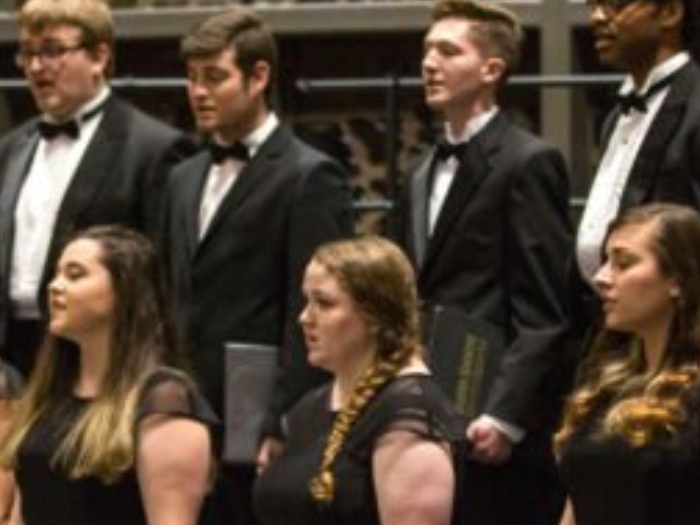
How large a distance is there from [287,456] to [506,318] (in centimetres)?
83

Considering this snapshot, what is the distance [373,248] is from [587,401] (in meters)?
0.87

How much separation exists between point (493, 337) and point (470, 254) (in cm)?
22

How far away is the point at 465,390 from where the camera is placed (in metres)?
13.1

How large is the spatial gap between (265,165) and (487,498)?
1.25 m

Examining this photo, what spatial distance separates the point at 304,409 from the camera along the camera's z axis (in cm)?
1279

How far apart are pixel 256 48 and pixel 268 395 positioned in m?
0.82

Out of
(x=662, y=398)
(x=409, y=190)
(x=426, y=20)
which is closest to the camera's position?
(x=662, y=398)

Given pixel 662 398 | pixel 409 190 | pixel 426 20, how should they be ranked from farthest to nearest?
pixel 426 20
pixel 409 190
pixel 662 398

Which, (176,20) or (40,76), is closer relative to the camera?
(40,76)

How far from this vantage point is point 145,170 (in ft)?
48.9

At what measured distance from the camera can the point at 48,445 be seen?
44.4 ft

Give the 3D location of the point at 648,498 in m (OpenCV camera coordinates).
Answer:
(0.50, 0.39, 11.44)

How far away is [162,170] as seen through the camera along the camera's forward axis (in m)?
14.9

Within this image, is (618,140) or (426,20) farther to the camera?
(426,20)

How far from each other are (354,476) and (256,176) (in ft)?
6.06

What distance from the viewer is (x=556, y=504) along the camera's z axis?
1331 cm

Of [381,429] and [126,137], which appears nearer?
[381,429]

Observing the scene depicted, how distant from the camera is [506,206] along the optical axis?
13270mm

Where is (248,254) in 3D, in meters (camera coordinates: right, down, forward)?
(-0.21, -0.02, 14.07)

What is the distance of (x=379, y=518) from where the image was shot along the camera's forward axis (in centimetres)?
1236

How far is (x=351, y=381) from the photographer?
41.1 feet

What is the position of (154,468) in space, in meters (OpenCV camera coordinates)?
(-0.38, 0.39, 13.19)
